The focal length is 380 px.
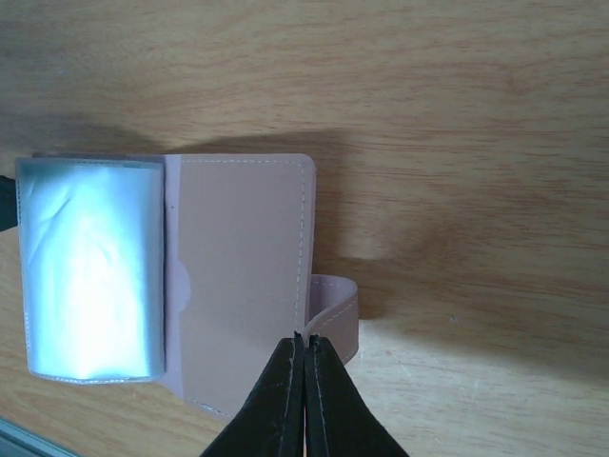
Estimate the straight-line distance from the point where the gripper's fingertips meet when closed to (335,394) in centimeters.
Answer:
3.3

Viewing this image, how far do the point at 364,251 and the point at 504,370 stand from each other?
60 mm

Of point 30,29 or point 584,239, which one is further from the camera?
point 30,29

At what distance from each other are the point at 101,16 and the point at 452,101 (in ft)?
0.529

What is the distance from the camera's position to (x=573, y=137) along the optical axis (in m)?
0.110

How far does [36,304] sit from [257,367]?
3.95 inches

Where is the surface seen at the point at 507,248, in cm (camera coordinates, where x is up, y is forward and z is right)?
(-0.7, 11.9, 6.6)

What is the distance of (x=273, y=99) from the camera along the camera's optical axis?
144 millimetres

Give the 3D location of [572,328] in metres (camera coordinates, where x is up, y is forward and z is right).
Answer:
(-0.032, 0.114, 0.083)

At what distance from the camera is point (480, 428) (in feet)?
0.414

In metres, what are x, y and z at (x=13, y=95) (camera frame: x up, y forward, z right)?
(0.069, 0.198, -0.154)

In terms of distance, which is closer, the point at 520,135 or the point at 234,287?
the point at 520,135

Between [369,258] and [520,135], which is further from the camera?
[369,258]

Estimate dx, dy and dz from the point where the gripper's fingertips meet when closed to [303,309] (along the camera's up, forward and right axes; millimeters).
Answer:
(6, 30, 0)

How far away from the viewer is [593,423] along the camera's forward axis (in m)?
0.114

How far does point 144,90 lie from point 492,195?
0.149 m

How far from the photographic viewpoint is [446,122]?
0.122 m

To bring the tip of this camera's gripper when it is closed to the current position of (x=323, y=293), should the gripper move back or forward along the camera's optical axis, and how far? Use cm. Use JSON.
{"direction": "forward", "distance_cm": 4.2}

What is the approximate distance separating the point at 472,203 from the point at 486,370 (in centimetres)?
5.6

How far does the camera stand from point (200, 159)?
0.483 ft

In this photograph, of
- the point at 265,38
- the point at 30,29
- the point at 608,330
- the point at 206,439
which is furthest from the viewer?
the point at 30,29

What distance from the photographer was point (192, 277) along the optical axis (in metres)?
0.153

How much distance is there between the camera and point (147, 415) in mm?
181

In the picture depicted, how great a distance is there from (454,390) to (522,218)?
63 mm

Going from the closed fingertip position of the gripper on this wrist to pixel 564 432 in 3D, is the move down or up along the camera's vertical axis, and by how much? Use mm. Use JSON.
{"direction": "down", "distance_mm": 32}

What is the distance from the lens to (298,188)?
0.128 meters

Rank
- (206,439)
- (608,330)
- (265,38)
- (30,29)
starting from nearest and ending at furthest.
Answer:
1. (608,330)
2. (265,38)
3. (206,439)
4. (30,29)
